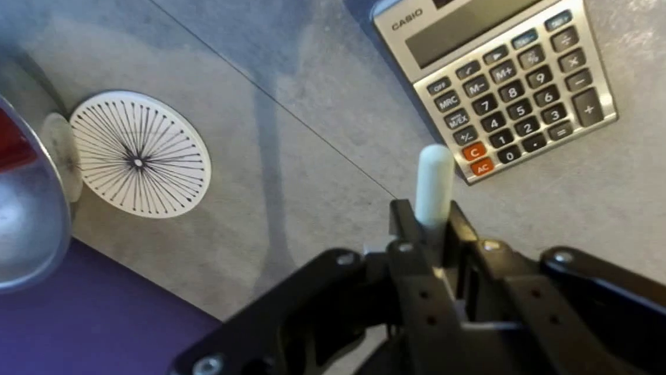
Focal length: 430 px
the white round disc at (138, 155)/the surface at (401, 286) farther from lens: the white round disc at (138, 155)
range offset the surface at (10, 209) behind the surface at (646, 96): 4.7 cm
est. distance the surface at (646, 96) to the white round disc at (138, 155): 35.0 cm
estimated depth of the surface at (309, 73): 28.2 cm
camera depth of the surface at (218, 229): 36.1 cm
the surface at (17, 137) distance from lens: 28.9 cm
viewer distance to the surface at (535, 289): 9.8 cm
